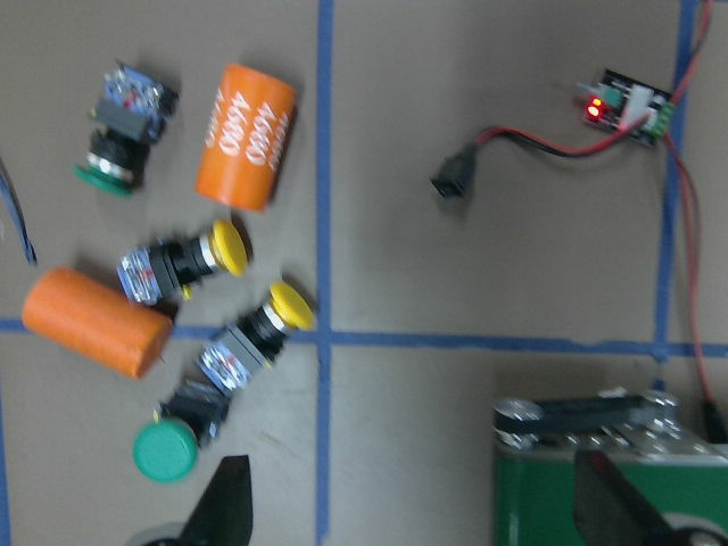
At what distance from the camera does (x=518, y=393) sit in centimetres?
37.8

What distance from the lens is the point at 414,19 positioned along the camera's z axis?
348 mm

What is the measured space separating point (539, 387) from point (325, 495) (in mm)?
175

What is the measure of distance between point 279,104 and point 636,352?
11.65 inches

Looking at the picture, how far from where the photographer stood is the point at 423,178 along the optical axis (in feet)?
1.18

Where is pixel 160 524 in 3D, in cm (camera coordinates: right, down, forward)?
(-15.4, 18.7, 39.4)

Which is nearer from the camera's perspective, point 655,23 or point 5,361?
point 655,23

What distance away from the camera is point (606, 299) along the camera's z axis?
370mm

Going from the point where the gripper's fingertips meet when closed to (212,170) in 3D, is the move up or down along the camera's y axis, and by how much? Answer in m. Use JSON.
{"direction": "up", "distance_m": 0.121}

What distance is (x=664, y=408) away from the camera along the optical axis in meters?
0.34

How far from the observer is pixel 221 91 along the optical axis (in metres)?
0.32

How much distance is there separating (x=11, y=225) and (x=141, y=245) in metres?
0.09

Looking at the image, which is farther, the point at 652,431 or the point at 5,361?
the point at 5,361

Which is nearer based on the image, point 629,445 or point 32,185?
point 629,445

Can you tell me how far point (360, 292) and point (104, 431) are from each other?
21.4 cm

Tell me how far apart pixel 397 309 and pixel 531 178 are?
0.424 feet

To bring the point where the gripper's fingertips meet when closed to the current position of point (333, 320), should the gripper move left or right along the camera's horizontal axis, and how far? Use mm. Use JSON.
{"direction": "left", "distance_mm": 36}

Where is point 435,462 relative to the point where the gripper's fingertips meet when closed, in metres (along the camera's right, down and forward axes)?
(0.037, 0.079, 0.225)

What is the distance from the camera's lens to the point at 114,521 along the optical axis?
394 millimetres

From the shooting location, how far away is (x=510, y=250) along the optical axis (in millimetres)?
366

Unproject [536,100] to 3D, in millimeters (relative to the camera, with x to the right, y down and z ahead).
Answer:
(113, -117, 353)

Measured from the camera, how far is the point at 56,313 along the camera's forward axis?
33.2 centimetres

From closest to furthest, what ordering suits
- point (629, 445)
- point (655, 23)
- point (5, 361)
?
point (629, 445), point (655, 23), point (5, 361)

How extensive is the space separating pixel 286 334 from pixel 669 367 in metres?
0.27

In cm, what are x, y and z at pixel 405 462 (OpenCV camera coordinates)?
(2.8, 13.7, 38.6)

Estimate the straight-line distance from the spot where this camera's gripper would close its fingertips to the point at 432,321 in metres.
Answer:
0.22

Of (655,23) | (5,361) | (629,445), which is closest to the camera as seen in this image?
(629,445)
